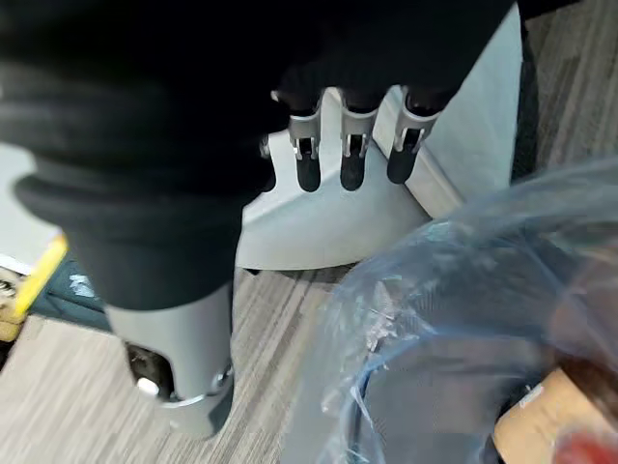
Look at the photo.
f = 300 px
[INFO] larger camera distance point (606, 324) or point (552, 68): point (552, 68)
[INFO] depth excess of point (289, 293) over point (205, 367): 59 centimeters
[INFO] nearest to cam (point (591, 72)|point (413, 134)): point (413, 134)
